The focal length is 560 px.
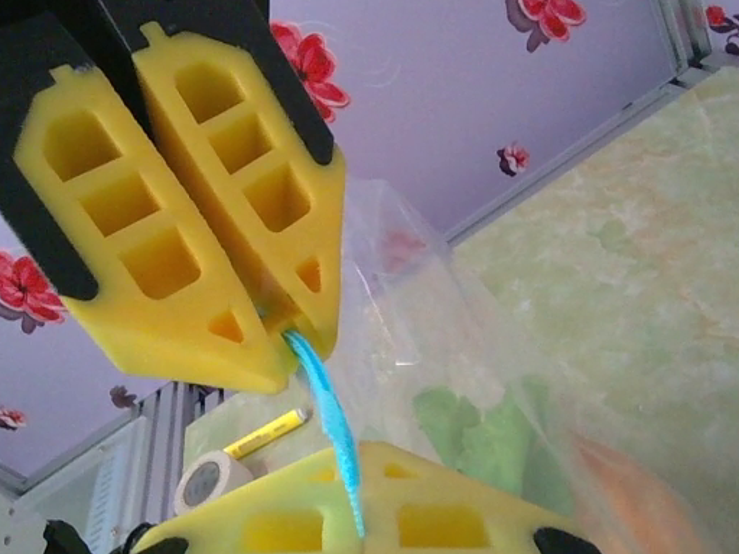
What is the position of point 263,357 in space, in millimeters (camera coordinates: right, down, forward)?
(-18, 14, 96)

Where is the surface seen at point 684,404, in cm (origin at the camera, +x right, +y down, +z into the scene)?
(20.1, 8.1, 36.7)

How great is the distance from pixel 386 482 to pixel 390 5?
57.8 cm

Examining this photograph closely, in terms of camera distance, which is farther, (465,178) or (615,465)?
(465,178)

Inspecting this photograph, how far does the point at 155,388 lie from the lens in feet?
2.44

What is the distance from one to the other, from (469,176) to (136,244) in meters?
0.63

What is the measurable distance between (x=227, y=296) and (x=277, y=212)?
0.02m

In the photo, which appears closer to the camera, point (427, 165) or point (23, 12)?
point (23, 12)

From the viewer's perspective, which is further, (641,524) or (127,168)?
(641,524)

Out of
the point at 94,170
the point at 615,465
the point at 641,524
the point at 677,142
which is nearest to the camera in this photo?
the point at 94,170

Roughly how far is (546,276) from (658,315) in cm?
10.7

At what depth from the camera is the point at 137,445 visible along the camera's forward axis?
0.68m

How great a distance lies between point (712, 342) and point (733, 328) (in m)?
0.02

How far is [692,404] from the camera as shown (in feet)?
1.20

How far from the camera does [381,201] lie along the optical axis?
26.30 inches

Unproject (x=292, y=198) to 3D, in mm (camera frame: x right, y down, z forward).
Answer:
(-15, -15, 105)

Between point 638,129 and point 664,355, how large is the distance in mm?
282

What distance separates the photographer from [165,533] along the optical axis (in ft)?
0.21

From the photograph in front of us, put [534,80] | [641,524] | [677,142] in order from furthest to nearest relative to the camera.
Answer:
[534,80]
[677,142]
[641,524]

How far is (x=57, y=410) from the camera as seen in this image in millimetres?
726

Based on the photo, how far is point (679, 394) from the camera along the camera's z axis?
0.37m

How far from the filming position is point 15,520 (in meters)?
0.40

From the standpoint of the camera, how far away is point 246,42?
0.10 metres
